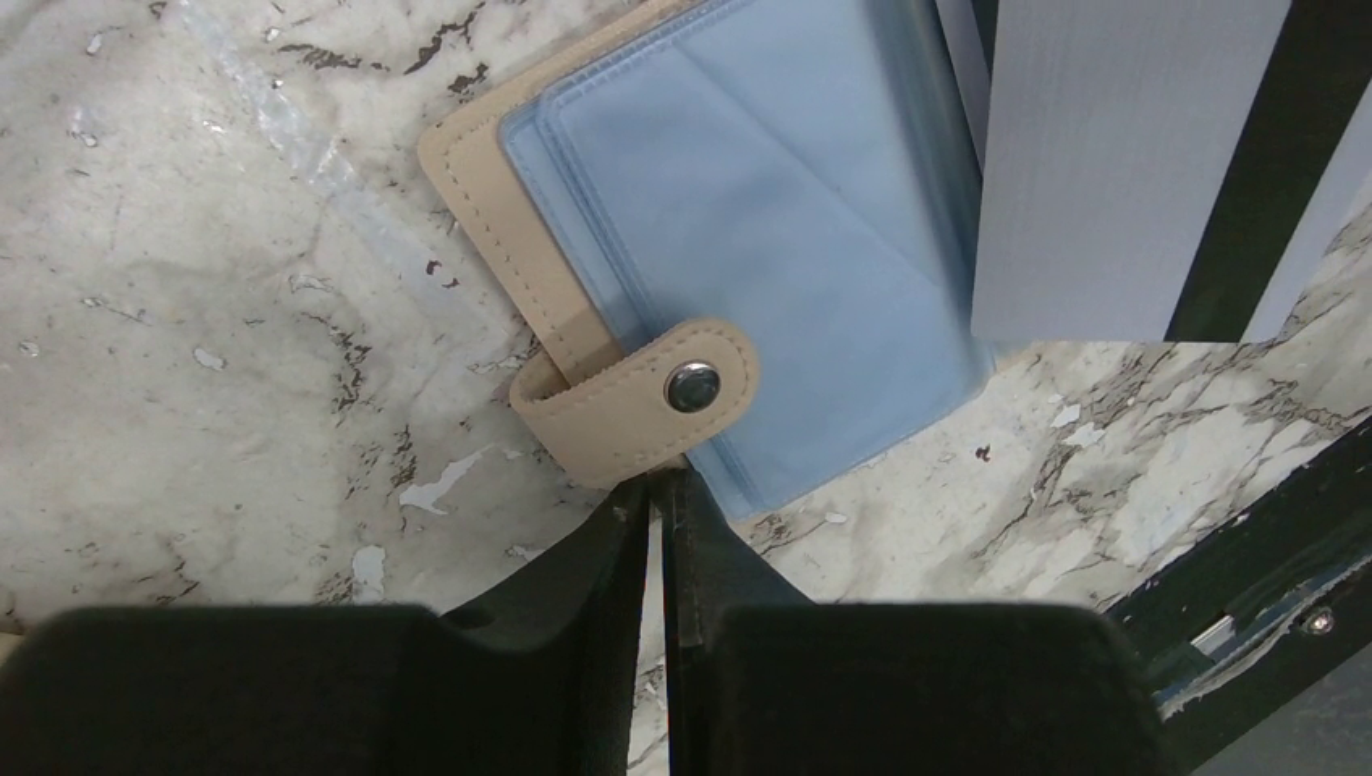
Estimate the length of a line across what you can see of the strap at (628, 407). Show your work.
Real size ≈ 3.9 cm
Edge pixels: (533, 428), (758, 380)
Size in pixels = √((758 − 533)² + (428 − 380)²) = 230 px
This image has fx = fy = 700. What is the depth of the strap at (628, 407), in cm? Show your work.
Depth = focal length × real size / size in pixels = 700 × 3.9 / 230 = 11.9 cm
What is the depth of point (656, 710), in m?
0.18
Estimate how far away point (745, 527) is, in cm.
16.5
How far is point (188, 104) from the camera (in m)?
0.10
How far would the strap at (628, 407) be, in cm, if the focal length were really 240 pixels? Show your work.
Depth = focal length × real size / size in pixels = 240 × 3.9 / 230 = 4.1 cm
